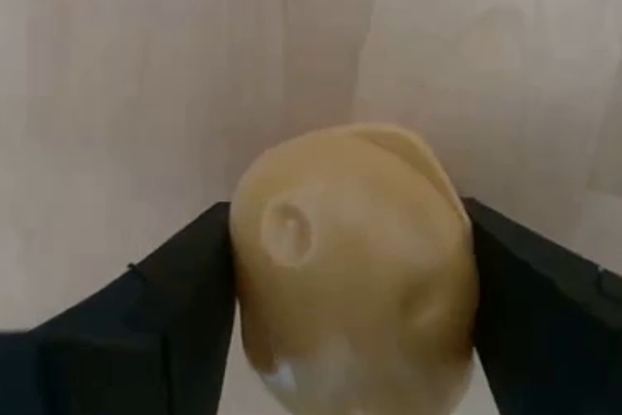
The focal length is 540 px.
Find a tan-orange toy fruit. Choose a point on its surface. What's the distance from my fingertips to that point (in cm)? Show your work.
Where the fingertips would meet: pixel (345, 223), depth ≈ 10.9 cm
Tan-orange toy fruit: pixel (351, 227), depth ≈ 7.9 cm
Ahead = object depth - fingertip depth = 7.9 - 10.9 = -3.0 cm
Right of the fingertips ≈ -0.2 cm
Down from the fingertips ≈ -0.4 cm
Distance = √(ahead² + right² + down²) = √((-3.0)² + (-0.2)² + (-0.4)²) = 3.0 cm
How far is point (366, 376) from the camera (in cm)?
8.0
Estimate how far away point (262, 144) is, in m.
0.118
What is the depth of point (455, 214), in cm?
8.6
